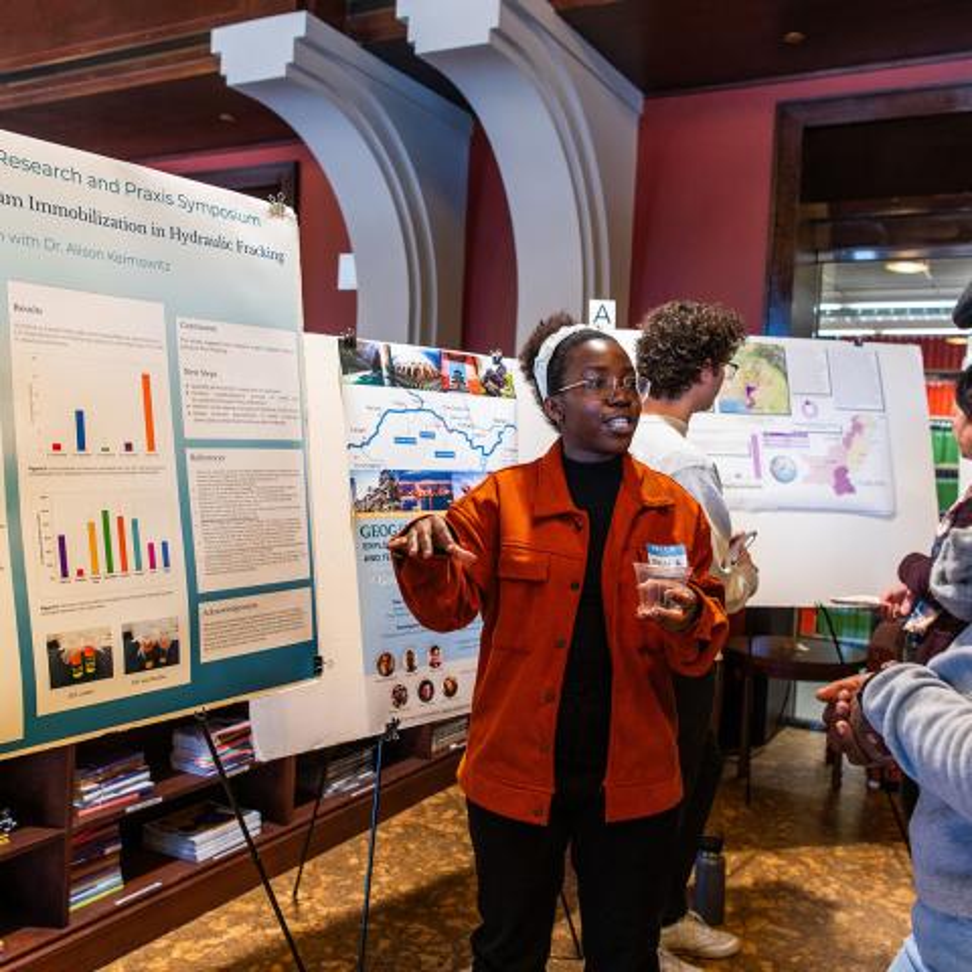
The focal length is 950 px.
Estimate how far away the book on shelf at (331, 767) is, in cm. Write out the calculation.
Edges: (298, 781), (373, 763)
Real size ≈ 24.1 cm
Size in pixels = √((373 - 298)² + (781 - 763)²) = 77 px
Depth = focal length × real size / size in pixels = 950 × 24.1 / 77 = 297.3 cm
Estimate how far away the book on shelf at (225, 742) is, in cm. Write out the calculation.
Edges: (170, 754), (255, 753)
Real size ≈ 22.9 cm
Size in pixels = √((255 - 170)² + (754 - 753)²) = 85 px
Depth = focal length × real size / size in pixels = 950 × 22.9 / 85 = 255.9 cm
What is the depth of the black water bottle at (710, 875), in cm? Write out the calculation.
Edges: (708, 835), (708, 925)
Real size ≈ 22.9 cm
Size in pixels = 925 - 835 = 90 px
Depth = focal length × real size / size in pixels = 950 × 22.9 / 90 = 241.7 cm
